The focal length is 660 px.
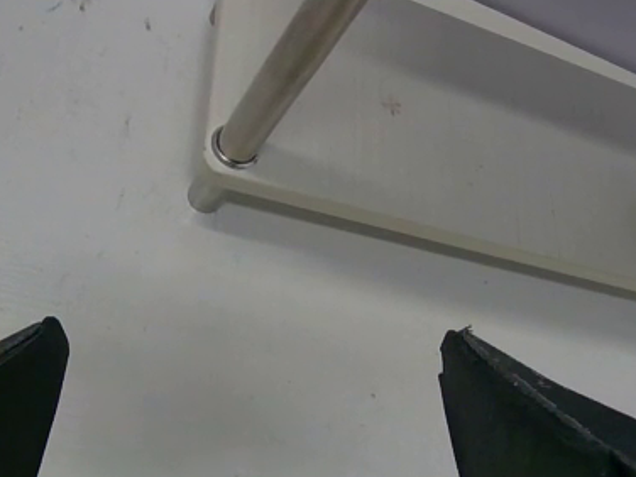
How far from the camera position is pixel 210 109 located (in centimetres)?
40.2

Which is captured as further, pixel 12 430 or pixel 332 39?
pixel 332 39

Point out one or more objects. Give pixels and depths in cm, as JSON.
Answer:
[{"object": "thin polished metal legs", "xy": [322, 4], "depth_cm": 29.1}]

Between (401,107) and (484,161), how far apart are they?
7.3 cm

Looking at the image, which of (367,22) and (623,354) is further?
(623,354)

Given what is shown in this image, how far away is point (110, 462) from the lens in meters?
0.359

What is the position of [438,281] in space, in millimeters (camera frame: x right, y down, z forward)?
(92, 33, 513)

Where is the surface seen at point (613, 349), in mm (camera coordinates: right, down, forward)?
(248, 94, 567)

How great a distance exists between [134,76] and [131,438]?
0.248m

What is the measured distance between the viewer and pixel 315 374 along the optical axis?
436mm

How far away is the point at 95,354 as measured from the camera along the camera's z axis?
1.241 ft

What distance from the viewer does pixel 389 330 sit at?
47.5cm

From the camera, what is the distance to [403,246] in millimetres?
511

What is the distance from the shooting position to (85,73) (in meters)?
0.447

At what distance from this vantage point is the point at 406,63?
0.495m

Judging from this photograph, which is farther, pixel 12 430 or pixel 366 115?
pixel 366 115

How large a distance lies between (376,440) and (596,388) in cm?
21.3

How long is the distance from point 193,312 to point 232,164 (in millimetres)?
98
